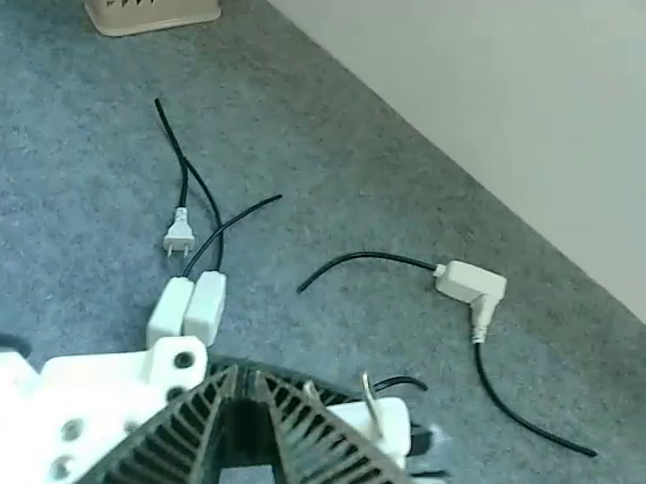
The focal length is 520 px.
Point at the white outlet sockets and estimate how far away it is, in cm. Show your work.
Pixel: (191, 310)
Endpoints: (190, 301), (222, 312)
Size in the image = sqrt((222 - 190)^2 + (312 - 301)^2) = 34 px
Physical size ≈ 2.4 cm
Distance = focal length * physical size / size in the image = 520 * 2.4 / 34 = 36.7 cm
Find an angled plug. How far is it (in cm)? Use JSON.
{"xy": [469, 281], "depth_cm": 42.5}
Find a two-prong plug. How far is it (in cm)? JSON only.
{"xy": [180, 240], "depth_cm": 40.8}
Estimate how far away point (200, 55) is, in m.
0.552
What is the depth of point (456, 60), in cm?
50.0
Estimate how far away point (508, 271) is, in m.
0.465
